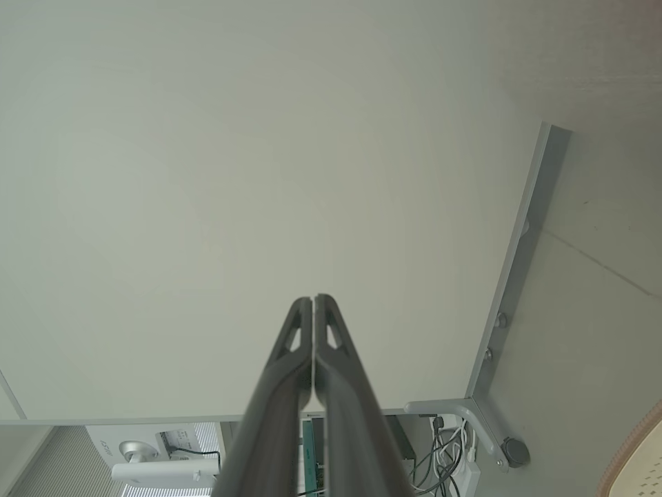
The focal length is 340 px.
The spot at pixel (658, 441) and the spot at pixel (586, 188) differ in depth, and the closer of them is the spot at pixel (658, 441).
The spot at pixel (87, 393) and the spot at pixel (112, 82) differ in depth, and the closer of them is the spot at pixel (112, 82).
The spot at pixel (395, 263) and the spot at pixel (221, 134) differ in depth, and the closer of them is the spot at pixel (221, 134).
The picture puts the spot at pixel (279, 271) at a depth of 28 inches.
